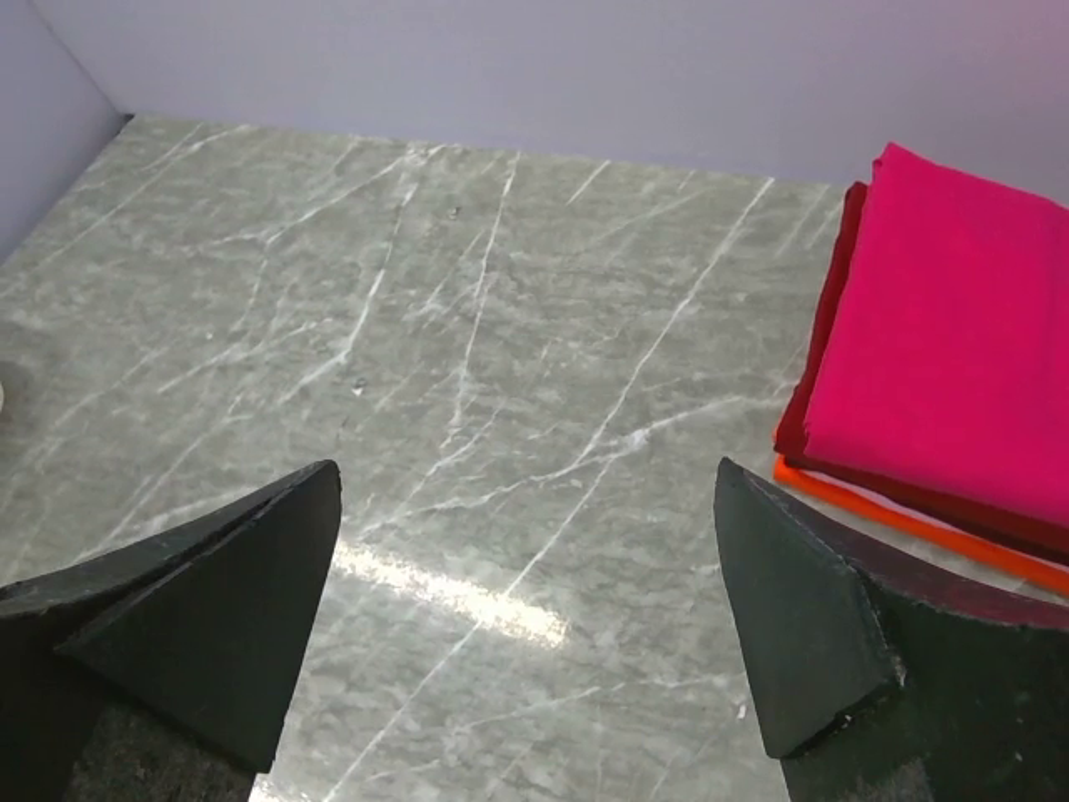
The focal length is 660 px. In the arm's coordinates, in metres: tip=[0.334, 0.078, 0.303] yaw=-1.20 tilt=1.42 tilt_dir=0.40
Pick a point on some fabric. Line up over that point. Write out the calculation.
Fabric: at (941, 391)
Going straight down, the gripper lands at: (638, 675)
Error right in the picture ≈ 0.176 m
Error up in the picture ≈ 0.119 m
Picture right, in the arm's axes = (cos(yaw), sin(yaw)) = (cos(-1.20), sin(-1.20)) = (0.362, -0.932)
Picture up, in the arm's axes = (-sin(yaw), cos(yaw)) = (0.932, 0.362)
Move = error right × picture right + error up × picture up = 0.176 × (0.362, -0.932) + 0.119 × (0.932, 0.362) = (0.175, -0.121) m
Target = tip + move = (0.334, 0.078) + (0.175, -0.121) = (0.509, -0.043) m
Distance to move = √(0.175² + (-0.121)²) = 0.213 m
Lined up already (within 0.02 m)? 0.213 ≥ 0.02, so no
